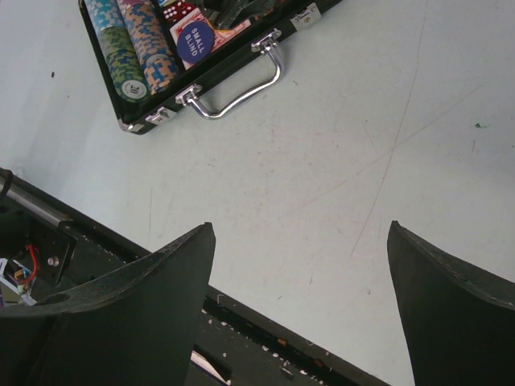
If the end effector travels 47 centimeters straight along where it's pointed, does it stop short of the blue round button seen at (x=196, y=36)? True or false?
Answer: false
Check: the blue round button seen at (x=196, y=36) lies to the left of the end effector? True or false?
Answer: true
Please estimate how far the case seen at (x=218, y=67) lies ahead of the gripper tips along its pointing axis. Reply in plain English.
Answer: The case seen at (x=218, y=67): 25 centimeters.
What lateral correction lines the TCP up with the case seen at (x=218, y=67)? Reply in plain English.
Answer: Approximately 9 centimeters to the left.
